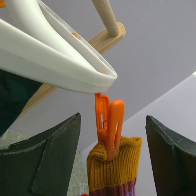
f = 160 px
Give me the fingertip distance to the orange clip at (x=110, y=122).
about 2.2 centimeters
